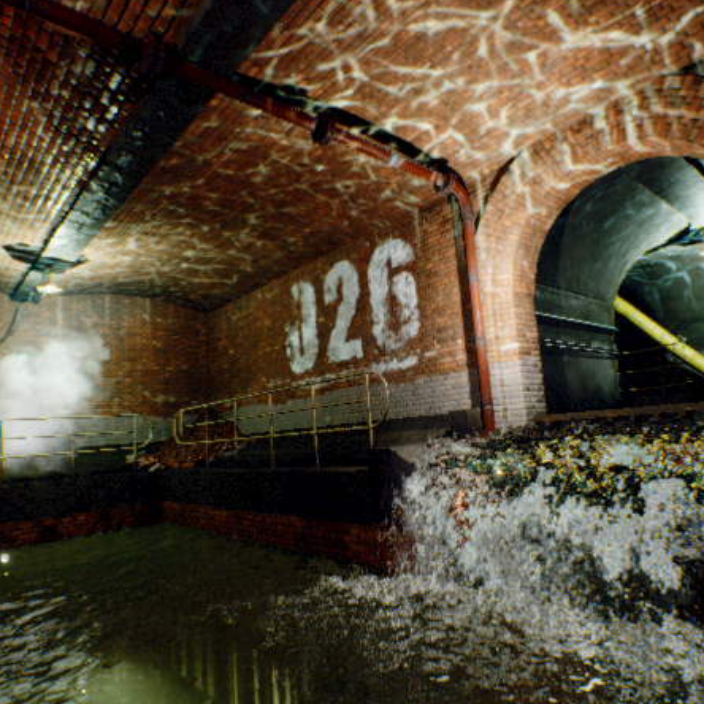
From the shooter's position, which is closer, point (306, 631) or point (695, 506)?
point (695, 506)

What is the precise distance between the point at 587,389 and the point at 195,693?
9897 mm

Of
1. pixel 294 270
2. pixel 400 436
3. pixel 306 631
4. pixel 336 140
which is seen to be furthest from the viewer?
pixel 294 270

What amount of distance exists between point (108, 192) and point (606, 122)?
23.2ft

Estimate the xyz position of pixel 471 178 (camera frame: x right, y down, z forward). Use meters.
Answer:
(1.99, -2.85, 8.29)

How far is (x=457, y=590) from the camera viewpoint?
17.9 feet

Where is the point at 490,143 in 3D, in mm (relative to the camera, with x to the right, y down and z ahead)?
(2082, -3090, 7483)

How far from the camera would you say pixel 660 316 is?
14.9 m

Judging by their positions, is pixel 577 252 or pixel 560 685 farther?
pixel 577 252

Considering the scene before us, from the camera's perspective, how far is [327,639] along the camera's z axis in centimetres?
712

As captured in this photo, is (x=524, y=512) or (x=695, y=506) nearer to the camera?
(x=695, y=506)

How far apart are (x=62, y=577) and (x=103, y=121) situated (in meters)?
8.92

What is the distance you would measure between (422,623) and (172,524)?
24.7ft

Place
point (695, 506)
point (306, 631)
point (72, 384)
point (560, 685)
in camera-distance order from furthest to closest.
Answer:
point (72, 384), point (306, 631), point (560, 685), point (695, 506)

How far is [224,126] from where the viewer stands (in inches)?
265

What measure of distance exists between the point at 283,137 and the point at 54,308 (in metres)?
9.09

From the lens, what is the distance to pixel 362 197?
9143 mm

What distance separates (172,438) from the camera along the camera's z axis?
14439 millimetres

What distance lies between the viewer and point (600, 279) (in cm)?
1105

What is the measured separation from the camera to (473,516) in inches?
206

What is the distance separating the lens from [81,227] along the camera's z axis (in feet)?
29.2

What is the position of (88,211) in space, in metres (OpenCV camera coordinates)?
(-4.15, -2.22, 8.34)

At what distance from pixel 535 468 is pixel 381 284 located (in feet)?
16.6
